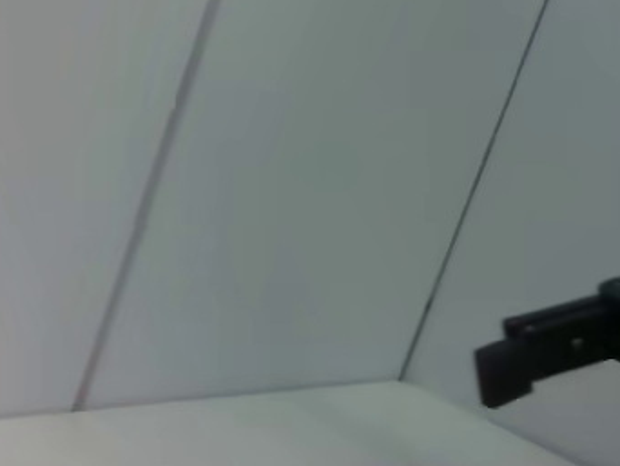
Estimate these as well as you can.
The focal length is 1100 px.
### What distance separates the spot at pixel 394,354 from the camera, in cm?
92.2 centimetres or so.

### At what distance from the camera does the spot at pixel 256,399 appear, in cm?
74.8 centimetres.

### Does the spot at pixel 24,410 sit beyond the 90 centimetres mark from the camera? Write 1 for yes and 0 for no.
0

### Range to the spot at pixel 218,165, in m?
Its depth is about 0.637 metres.

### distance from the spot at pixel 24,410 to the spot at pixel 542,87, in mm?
Roughly 508 millimetres in a straight line.

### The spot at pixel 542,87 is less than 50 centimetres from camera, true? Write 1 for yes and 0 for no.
0

